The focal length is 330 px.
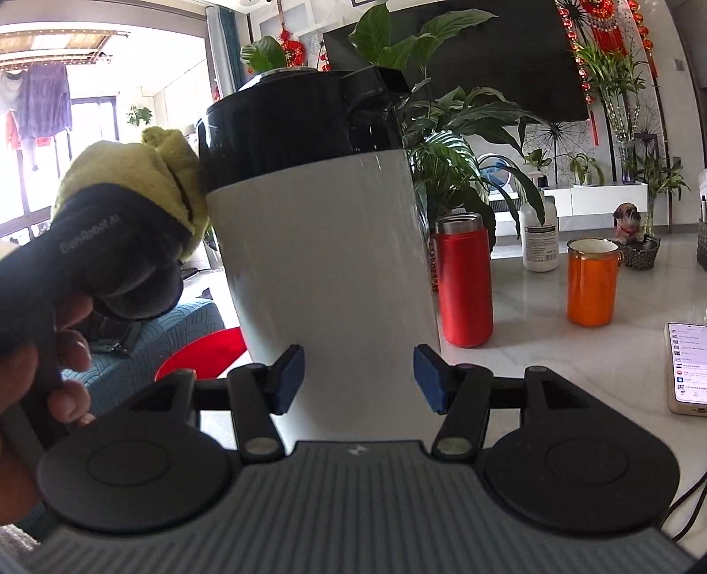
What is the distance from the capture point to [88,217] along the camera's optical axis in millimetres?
99

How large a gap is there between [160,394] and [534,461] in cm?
9.0

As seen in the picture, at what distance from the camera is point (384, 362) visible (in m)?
0.15

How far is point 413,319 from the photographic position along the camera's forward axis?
0.511ft

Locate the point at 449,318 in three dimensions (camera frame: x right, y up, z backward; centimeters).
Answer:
(11.3, -5.4, -40.1)

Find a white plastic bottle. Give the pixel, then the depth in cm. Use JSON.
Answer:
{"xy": [539, 238], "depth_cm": 53.5}

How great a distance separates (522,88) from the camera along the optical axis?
5.526ft

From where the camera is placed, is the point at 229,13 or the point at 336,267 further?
the point at 229,13

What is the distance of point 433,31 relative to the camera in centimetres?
39.1

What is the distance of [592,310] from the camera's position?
348 mm

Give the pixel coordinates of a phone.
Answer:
[689, 367]

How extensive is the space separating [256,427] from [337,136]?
11.9 cm

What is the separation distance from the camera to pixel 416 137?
0.48m

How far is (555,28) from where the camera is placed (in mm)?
1391

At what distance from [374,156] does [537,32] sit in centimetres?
231.9

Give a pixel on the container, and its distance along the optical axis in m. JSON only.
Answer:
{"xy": [327, 243], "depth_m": 0.132}

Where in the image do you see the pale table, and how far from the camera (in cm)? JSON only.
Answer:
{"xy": [530, 353], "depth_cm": 35.0}

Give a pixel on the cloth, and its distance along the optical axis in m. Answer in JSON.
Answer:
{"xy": [133, 176], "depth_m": 0.112}

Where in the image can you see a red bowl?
(208,353)

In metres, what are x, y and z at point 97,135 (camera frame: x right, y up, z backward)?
(-3.050, 1.636, -2.707)

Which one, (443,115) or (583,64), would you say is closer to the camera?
(443,115)

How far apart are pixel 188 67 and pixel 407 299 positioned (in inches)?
165.22

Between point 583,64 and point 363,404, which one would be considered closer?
point 363,404
